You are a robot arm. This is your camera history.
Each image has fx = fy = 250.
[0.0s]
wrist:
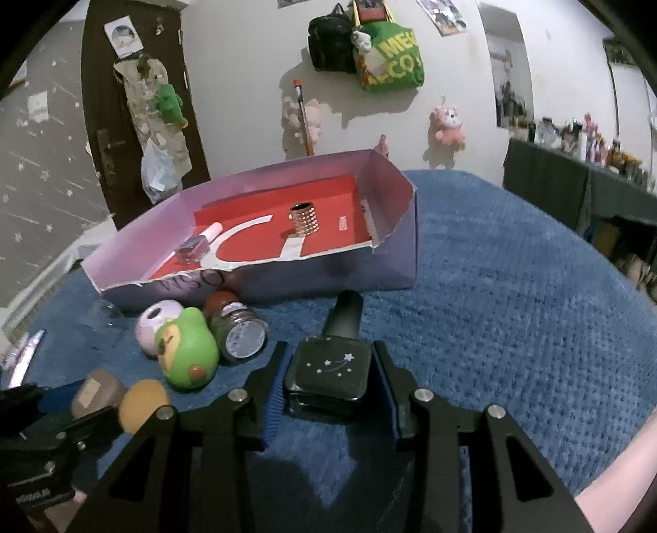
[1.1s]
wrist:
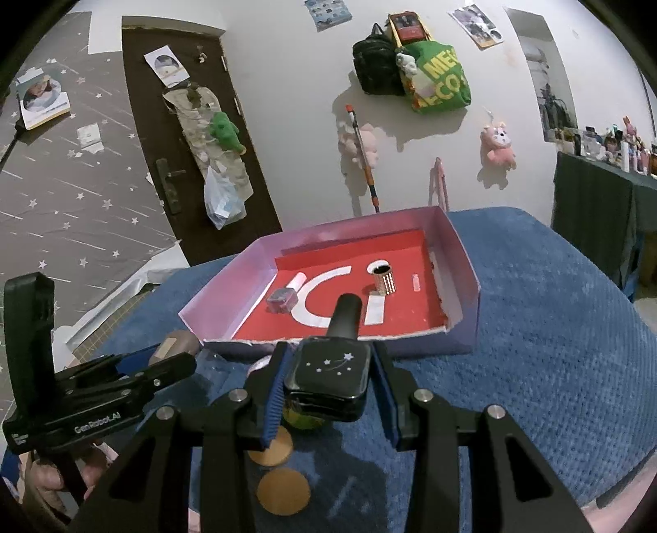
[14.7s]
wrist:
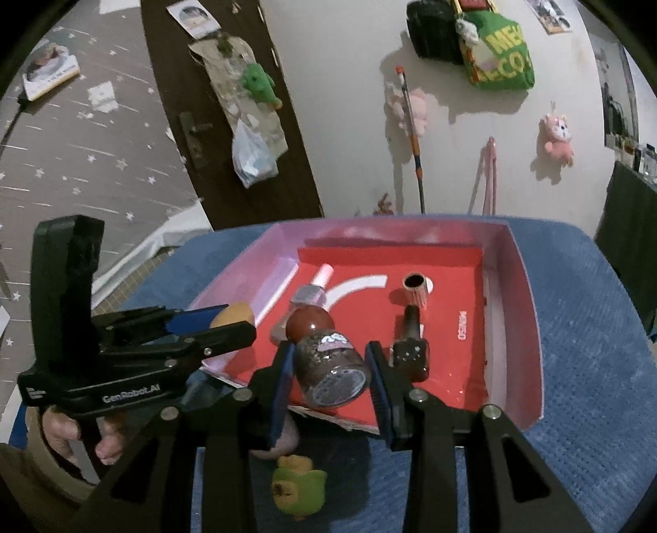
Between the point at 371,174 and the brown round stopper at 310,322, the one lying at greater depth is the point at 371,174.
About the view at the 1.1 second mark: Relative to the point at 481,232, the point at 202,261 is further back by 662 mm.
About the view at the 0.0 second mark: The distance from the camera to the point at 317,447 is 94 mm.
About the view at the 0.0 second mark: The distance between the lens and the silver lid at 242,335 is 133 mm.
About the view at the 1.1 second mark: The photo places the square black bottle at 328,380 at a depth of 96 mm.
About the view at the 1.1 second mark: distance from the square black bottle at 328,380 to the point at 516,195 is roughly 1552 mm
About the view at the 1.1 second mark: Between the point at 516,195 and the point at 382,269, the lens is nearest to the point at 382,269.
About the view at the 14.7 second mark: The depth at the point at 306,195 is 1472 mm.
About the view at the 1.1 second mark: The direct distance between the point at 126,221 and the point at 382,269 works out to 863 mm.
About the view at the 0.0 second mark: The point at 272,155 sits 1282 mm from the camera.
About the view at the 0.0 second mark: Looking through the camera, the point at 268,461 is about 90 mm away.
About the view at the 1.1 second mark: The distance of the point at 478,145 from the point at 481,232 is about 1064 mm.
